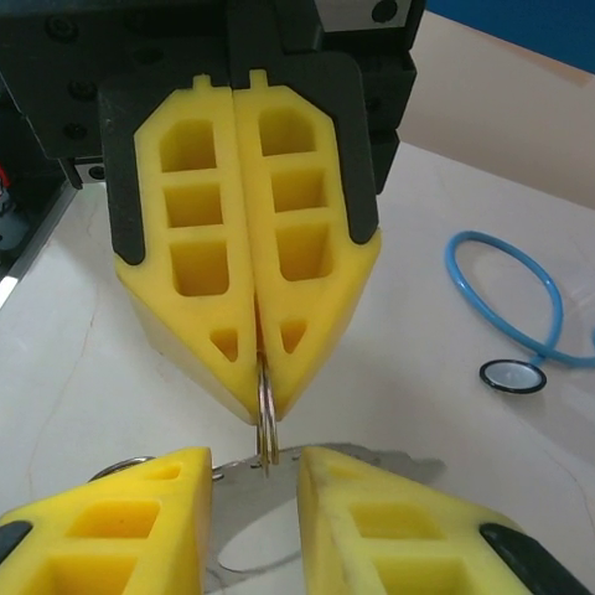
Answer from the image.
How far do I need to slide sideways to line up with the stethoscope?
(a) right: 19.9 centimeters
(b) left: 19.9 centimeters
(a) right: 19.9 centimeters
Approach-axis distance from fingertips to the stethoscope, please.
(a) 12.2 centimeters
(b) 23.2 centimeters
(b) 23.2 centimeters
